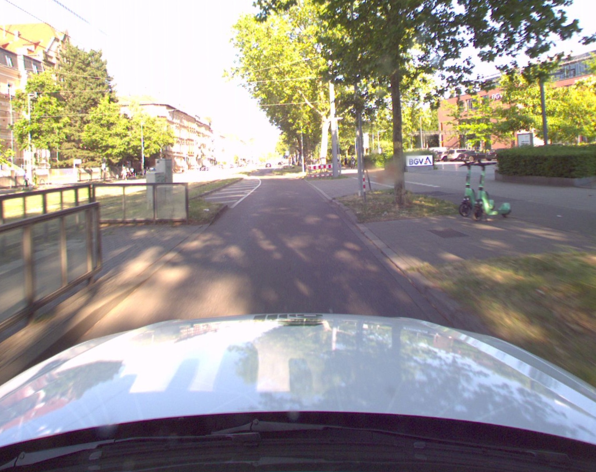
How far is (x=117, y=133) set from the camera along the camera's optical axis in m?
52.0

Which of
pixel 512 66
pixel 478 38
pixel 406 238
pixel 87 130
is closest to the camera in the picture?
pixel 406 238

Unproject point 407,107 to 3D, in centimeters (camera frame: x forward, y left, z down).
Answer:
(4047, -1067, -1228)

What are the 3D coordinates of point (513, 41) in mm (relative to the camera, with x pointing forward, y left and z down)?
(10475, -5542, -4900)

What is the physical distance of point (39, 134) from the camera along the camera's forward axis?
39.0 meters

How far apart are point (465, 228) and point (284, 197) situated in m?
8.90

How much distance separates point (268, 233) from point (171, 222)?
2607mm

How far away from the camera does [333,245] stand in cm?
742

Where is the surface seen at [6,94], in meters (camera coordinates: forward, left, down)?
(51.39, 37.68, -17.74)

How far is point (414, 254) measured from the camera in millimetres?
6503

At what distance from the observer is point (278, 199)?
1552cm

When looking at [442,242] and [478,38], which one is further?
[478,38]

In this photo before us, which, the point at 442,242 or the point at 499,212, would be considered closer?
the point at 442,242

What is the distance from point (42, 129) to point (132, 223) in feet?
117

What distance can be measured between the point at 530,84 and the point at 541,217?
4591 mm

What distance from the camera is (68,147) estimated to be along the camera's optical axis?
63.4 m

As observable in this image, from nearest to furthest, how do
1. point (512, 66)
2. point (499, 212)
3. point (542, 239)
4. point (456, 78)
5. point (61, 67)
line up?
1. point (542, 239)
2. point (499, 212)
3. point (512, 66)
4. point (456, 78)
5. point (61, 67)

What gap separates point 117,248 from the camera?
281 inches

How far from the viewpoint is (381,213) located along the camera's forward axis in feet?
34.0

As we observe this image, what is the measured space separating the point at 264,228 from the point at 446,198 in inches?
269

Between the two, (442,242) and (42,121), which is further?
(42,121)

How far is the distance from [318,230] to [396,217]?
2170mm

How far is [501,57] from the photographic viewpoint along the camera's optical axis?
35.2ft
